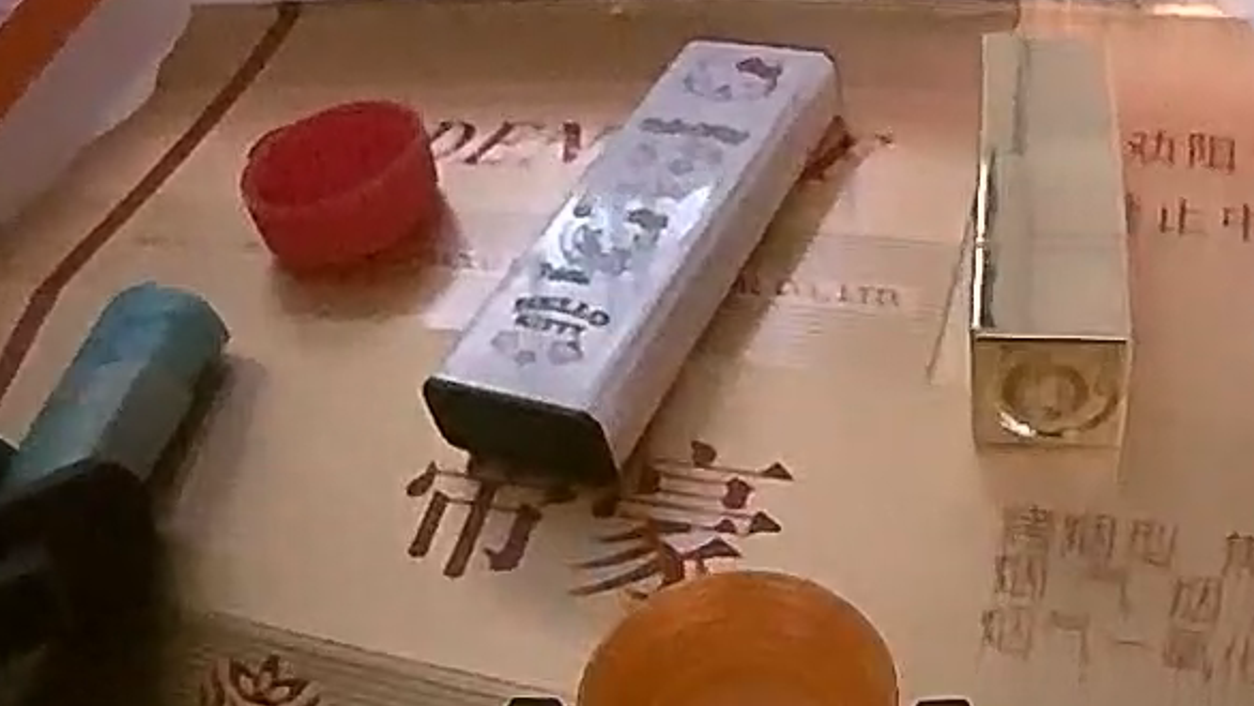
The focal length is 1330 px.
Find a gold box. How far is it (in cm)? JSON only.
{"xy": [1053, 262], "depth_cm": 14.6}
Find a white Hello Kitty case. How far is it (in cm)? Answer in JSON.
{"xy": [636, 262], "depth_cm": 16.4}
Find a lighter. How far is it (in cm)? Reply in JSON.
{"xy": [144, 358], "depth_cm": 16.9}
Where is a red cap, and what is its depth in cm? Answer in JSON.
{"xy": [341, 187], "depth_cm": 19.4}
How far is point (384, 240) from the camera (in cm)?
19.1
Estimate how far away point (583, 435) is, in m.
0.15
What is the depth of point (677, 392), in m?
0.17
